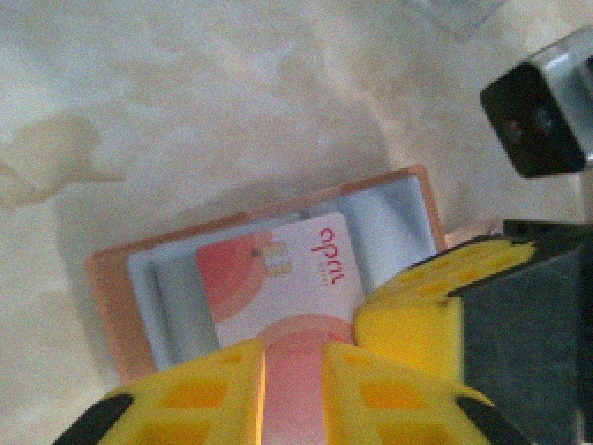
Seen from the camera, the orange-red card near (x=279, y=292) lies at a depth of 14.9 cm.
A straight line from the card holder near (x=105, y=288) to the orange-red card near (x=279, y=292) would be 6.4 cm long.
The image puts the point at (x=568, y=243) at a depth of 10.7 cm.
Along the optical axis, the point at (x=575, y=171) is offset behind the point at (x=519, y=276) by 2.4 cm.
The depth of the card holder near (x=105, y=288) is 12.6 cm.
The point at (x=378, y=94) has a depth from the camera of 18.9 cm.
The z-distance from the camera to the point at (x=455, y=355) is 10.2 cm.
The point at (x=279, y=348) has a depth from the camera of 14.5 cm.
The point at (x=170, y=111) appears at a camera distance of 14.0 cm.
